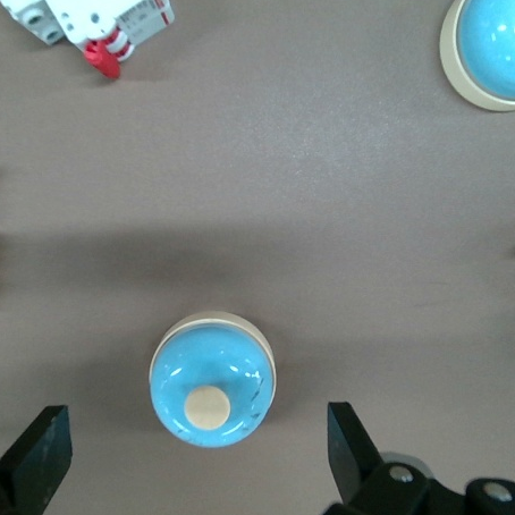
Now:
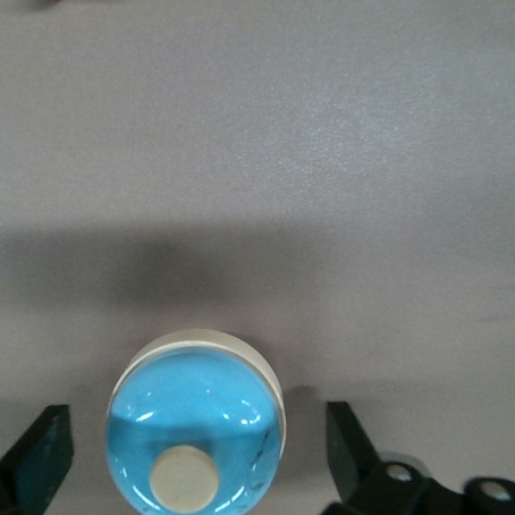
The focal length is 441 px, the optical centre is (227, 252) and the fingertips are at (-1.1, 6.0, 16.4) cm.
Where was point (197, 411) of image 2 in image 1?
[215, 364]
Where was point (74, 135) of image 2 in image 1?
[125, 172]
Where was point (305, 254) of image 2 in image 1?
[290, 257]
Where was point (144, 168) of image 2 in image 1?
[175, 196]
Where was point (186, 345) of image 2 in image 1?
[206, 321]
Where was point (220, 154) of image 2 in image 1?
[230, 187]
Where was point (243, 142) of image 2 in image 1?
[246, 178]
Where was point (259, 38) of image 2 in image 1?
[258, 106]
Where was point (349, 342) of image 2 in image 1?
[322, 320]
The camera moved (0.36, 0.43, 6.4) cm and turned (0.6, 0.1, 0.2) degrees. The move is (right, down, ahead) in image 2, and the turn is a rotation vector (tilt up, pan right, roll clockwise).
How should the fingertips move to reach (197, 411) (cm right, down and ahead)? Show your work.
Match in image 1: (215, 364)
Lens distortion: small
With the camera's turn undone = (215, 364) rotated by (-0.6, -0.1, -0.2) degrees = (215, 369)
Parallax in y = 369 − 411 = -42 px
Pixels from centre = 369 − 252 = 117 px
Depth = (focal length × move down − pixels from centre × move ahead) / parallax = (441 × 0.43 − 117 × 6.4) / (-42) = (189.63 − 748.8) / (-42) = -559.17 / (-42) = 13.3 cm
Right of the camera = (x − centre x) × depth / focal length = (197 − 227) × 13.3 / 441 = -0.9 cm
Down from the camera = (y − centre y) × depth / focal length = (411 − 252) × 13.3 / 441 = 4.8 cm
Offset = (right, down, depth) − fingertips = (-0.9, 4.8, 13.3) − (-1.1, 6.0, 16.4) = (0.2, -1.2, -3.1) cm
Between the fingers? maybe
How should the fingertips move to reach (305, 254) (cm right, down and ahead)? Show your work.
Match in image 1: (290, 257)
Lens distortion: small
With the camera's turn undone = (290, 257) rotated by (-0.6, -0.1, -0.2) degrees = (289, 261)
Parallax in x = 289 − 305 = -16 px
Pixels from centre = 289 − 227 = 62 px
Depth = (focal length × move right − pixels from centre × move ahead) / parallax = (441 × 0.36 − 62 × 6.4) / (-16) = (158.76 − 396.8) / (-16) = -238.04 / (-16) = 14.9 cm
Right of the camera = (x − centre x) × depth / focal length = (305 − 227) × 14.9 / 441 = 2.6 cm
Down from the camera = (y − centre y) × depth / focal length = (254 − 252) × 14.9 / 441 = 0.1 cm
Offset = (right, down, depth) − fingertips = (2.6, 0.1, 14.9) − (-1.1, 6.0, 16.4) = (3.7, -5.9, -1.5) cm
Between the fingers? no
